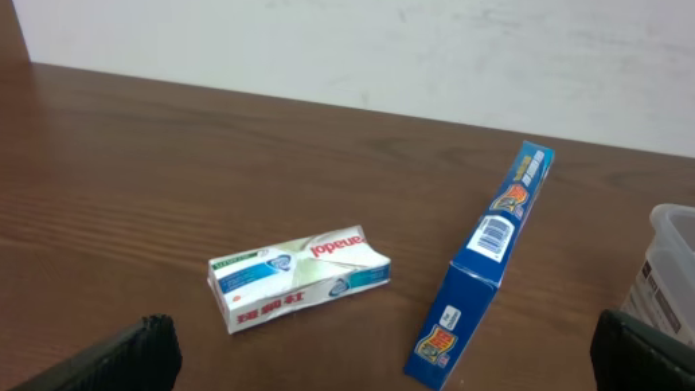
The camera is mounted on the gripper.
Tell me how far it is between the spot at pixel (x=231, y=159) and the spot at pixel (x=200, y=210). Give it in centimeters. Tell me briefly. ~9.3 cm
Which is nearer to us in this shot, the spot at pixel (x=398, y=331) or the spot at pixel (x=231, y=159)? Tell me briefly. The spot at pixel (x=398, y=331), it seems.
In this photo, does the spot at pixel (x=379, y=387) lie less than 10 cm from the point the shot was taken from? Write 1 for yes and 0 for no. 0
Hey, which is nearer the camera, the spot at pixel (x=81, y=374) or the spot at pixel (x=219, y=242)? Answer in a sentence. That's the spot at pixel (x=81, y=374).
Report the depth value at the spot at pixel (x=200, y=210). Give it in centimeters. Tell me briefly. Maybe 39.6 cm.
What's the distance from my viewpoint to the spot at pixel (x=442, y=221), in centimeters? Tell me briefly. 40.9 cm.
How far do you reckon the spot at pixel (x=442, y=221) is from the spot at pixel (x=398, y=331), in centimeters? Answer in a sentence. They're about 13.9 cm apart.
